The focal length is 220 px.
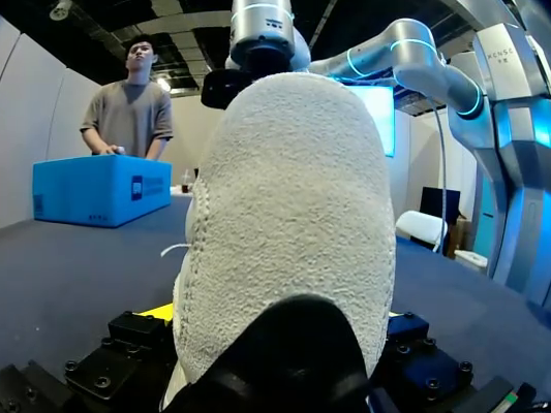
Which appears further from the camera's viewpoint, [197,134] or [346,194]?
[197,134]

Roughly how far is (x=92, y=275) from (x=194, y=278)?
0.188 meters

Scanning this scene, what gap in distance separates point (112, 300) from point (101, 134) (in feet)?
3.377

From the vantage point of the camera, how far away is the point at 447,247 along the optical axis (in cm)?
186.0

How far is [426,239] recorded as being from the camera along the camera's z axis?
102.9 cm

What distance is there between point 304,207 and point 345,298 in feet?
0.111

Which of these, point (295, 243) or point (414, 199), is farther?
point (414, 199)

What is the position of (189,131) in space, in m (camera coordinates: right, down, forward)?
(-1.009, -0.903, 2.354)

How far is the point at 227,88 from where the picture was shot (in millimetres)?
231

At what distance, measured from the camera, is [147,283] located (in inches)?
6.87

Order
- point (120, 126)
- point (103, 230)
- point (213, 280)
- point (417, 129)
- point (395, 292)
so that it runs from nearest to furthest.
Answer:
point (213, 280) < point (395, 292) < point (103, 230) < point (120, 126) < point (417, 129)

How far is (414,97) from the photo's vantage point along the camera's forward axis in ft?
10.252

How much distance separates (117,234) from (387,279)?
387mm

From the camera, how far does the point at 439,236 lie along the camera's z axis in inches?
36.16

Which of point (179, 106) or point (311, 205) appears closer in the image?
point (311, 205)

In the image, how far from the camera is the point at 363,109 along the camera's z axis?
8.9 centimetres

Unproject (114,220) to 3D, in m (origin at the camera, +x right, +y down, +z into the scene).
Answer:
(-0.308, 0.022, 0.336)

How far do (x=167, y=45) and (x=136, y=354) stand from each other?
226.07 inches

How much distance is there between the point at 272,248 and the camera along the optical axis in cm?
6.9

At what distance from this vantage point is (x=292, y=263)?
0.068 metres

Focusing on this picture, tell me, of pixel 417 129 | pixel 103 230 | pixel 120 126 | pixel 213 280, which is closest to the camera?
pixel 213 280

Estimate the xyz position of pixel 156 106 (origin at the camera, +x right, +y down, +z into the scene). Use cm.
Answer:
(-58.7, -51.0, 89.7)
